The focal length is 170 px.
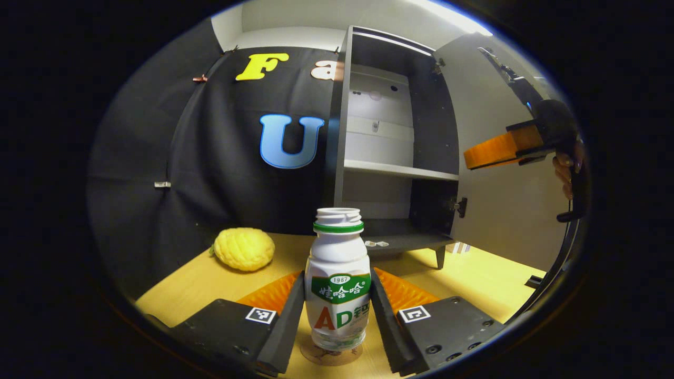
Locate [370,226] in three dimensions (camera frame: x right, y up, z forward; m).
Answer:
(0.117, -0.129, 0.534)

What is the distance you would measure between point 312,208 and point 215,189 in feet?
1.60

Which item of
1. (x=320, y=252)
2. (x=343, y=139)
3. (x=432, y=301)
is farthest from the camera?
(x=343, y=139)

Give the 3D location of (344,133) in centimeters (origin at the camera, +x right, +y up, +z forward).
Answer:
(1.9, 13.4, 32.1)

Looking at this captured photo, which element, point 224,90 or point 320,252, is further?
point 224,90

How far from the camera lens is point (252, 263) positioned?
1.217 feet

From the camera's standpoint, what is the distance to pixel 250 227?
2.397ft

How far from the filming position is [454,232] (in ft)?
1.29

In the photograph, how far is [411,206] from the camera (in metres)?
0.66

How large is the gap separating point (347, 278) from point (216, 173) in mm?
796

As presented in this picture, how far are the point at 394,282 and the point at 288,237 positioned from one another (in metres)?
0.68

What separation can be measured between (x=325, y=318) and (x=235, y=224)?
2.567 feet

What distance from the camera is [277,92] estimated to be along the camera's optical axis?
67.0cm

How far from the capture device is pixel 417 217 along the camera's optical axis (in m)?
0.60

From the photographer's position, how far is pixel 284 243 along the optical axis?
2.092 ft

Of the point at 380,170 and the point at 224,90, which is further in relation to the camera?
the point at 224,90

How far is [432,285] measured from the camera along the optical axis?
34.6 centimetres

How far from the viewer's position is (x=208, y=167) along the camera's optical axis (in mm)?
623

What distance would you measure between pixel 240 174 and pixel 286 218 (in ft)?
1.05

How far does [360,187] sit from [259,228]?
529mm

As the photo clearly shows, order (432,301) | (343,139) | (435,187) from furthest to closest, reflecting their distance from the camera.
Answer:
(435,187) → (343,139) → (432,301)

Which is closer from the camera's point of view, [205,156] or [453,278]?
[453,278]

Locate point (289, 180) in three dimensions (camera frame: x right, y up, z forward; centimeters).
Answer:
(-20.5, 5.7, 73.0)
